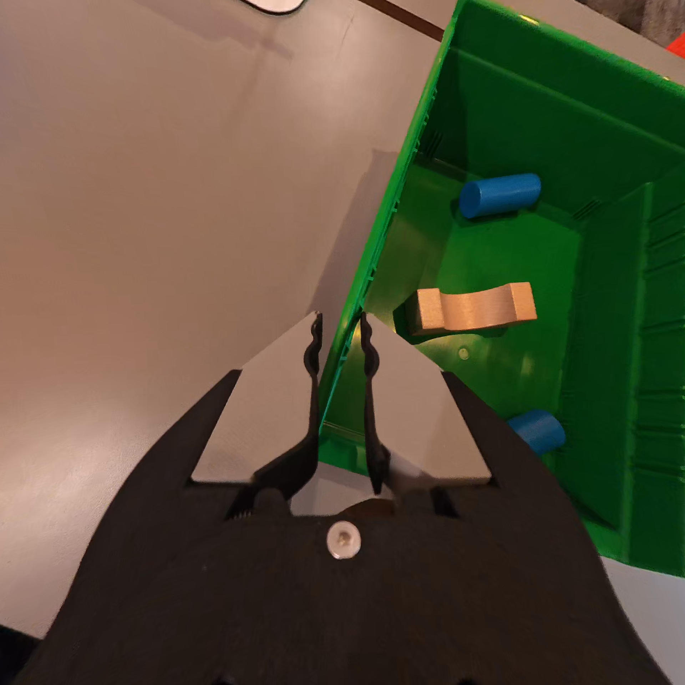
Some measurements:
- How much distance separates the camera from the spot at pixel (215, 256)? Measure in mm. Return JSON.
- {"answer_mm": 224}
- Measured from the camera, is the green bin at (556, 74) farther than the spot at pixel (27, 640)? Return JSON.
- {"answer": false}
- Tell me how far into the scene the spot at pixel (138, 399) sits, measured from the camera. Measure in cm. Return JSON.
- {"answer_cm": 19.5}
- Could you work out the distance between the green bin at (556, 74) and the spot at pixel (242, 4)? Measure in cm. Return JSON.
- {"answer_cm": 29.8}
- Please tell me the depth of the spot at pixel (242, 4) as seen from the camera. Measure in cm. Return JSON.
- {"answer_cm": 28.1}
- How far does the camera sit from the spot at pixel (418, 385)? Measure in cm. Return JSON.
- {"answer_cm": 8.9}
